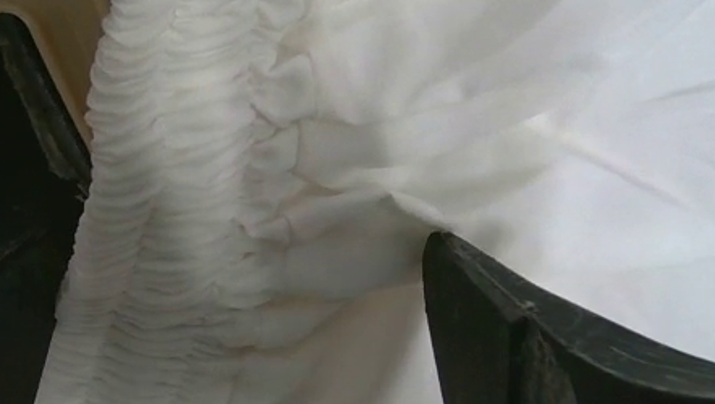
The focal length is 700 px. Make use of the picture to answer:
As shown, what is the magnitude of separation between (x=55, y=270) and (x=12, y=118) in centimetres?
4.5

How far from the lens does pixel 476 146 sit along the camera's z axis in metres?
0.14

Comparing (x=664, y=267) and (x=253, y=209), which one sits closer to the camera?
(x=253, y=209)

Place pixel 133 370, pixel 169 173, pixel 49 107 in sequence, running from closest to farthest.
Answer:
pixel 169 173 → pixel 133 370 → pixel 49 107

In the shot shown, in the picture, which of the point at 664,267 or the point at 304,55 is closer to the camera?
the point at 304,55

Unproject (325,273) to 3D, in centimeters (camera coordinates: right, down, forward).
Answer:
(-0.7, 1.4, 13.9)

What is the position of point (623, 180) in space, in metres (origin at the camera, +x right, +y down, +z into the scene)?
(0.056, -0.005, 0.156)

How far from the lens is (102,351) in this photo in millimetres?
133

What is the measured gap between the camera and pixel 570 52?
0.13m

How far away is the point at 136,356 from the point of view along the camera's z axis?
13.5cm

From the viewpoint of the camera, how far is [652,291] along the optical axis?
17.4cm

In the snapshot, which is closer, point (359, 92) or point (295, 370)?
point (359, 92)

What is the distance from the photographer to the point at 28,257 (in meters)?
0.12

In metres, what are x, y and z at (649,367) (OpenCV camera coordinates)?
(0.030, 0.017, 0.078)

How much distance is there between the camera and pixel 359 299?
0.14m

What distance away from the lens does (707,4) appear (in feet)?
0.49

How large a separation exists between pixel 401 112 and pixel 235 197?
0.03m

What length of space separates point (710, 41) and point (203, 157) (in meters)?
0.11

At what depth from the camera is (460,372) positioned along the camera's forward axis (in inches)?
4.90

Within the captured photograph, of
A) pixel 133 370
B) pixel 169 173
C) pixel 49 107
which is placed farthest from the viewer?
pixel 49 107

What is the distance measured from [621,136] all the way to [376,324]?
0.07 meters

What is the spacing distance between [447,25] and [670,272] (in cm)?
8.9

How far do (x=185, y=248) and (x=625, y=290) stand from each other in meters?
0.10
